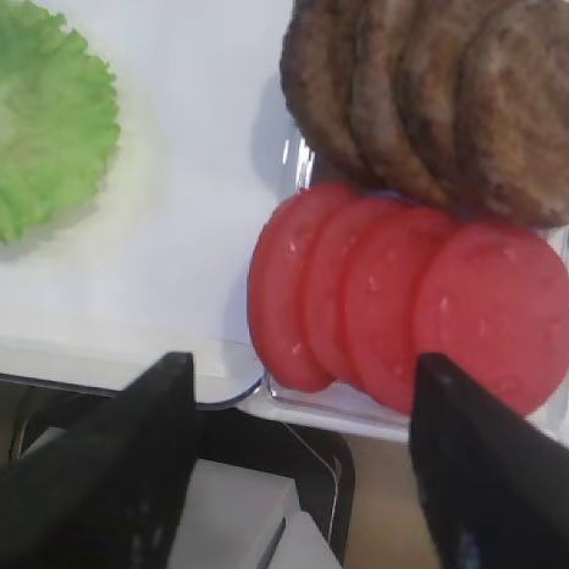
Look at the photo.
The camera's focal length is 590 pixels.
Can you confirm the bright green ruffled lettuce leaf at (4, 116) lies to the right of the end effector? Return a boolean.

False

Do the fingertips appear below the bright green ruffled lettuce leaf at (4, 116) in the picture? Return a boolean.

True

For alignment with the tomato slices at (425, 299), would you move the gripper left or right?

right

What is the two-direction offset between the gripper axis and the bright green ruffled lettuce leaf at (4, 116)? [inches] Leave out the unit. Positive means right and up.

-5.4, 1.4

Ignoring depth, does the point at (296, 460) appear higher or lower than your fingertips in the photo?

Lower

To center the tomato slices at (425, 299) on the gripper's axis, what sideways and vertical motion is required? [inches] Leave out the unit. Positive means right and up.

1.8, -1.0

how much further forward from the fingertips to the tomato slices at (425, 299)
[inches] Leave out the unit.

4.0

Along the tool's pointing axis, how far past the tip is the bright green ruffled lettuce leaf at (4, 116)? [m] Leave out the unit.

0.177

